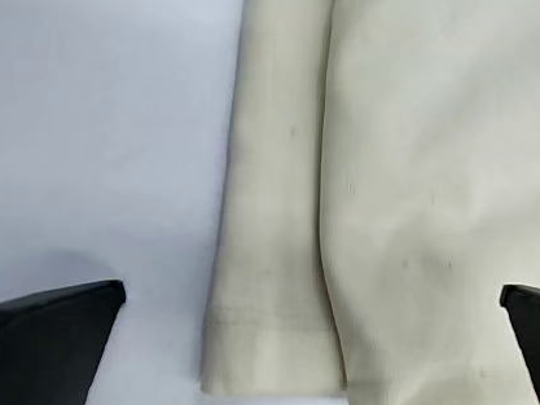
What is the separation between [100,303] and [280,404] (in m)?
0.057

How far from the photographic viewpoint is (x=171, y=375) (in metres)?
0.104

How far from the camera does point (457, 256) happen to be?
0.372 feet

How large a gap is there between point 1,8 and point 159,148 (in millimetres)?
48

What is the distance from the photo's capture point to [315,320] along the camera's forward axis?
108mm

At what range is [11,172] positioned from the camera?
4.19 inches

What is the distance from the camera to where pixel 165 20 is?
12.2cm

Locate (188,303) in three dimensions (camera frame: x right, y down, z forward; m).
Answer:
(-0.022, 0.028, 0.108)

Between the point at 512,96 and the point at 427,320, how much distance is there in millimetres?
81

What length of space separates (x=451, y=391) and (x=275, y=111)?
0.319 feet

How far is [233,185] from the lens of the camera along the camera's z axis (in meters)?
0.112

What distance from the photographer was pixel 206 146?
11.7 cm

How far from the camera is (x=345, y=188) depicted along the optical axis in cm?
11.2

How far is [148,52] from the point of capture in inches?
4.70

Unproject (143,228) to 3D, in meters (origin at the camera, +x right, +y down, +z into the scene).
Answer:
(-0.034, 0.007, 0.110)

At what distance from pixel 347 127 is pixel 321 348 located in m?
0.064

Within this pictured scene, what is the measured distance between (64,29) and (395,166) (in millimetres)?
94

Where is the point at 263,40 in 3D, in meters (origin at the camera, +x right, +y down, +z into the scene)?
(-0.001, -0.044, 0.120)
